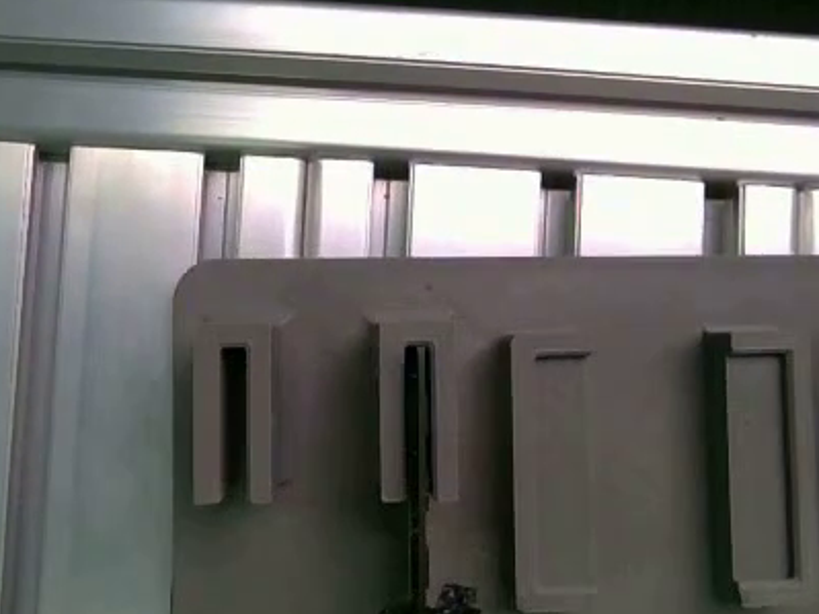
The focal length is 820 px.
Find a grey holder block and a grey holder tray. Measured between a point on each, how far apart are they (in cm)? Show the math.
Grey holder block: pixel (758, 368), depth ≈ 17.7 cm
Grey holder tray: pixel (729, 497), depth ≈ 17.5 cm
Gap across the image ≈ 2.9 cm
Depth gap = 17.7 − 17.5 = 0.2 cm
Total distance = √(gap across the image² + depth gap²) = √(2.9² + 0.2²) = 2.9 cm
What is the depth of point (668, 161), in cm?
19.4
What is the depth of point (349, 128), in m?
0.191
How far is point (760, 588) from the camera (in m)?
0.171
